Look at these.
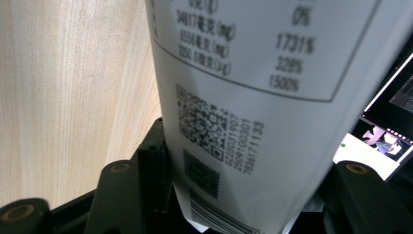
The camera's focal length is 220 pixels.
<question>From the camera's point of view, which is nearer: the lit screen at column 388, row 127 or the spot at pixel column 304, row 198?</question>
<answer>spot at pixel column 304, row 198</answer>
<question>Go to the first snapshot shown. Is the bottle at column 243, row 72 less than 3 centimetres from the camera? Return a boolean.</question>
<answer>false</answer>
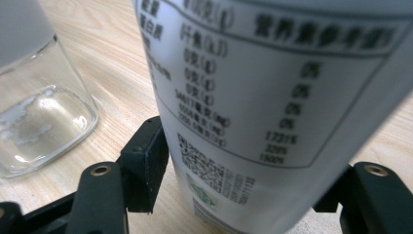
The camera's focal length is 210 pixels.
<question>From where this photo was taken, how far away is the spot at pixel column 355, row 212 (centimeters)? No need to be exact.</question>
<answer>6</answer>
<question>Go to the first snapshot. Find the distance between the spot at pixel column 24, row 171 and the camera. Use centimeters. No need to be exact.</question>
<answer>19</answer>
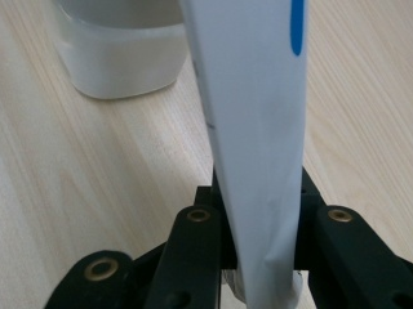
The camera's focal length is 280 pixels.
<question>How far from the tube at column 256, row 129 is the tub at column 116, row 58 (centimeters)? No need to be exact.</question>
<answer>11</answer>
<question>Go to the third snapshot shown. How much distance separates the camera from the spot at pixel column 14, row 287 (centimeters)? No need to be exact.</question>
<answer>14</answer>
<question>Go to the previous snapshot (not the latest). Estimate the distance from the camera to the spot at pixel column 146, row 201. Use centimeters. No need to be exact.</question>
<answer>7</answer>
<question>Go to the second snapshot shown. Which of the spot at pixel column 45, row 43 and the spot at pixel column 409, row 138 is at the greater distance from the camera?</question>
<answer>spot at pixel column 409, row 138</answer>
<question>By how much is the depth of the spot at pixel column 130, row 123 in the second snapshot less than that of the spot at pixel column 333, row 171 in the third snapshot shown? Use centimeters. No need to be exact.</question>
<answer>6</answer>
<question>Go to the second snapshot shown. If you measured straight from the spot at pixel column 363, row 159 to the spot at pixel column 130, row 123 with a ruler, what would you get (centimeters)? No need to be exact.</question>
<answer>16</answer>
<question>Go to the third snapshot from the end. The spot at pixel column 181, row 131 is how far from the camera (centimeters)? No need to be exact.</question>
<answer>7</answer>
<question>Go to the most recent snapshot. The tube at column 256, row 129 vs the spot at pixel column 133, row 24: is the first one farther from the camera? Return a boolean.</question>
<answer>false</answer>
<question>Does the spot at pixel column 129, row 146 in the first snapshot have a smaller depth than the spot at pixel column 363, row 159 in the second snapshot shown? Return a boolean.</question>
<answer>false</answer>
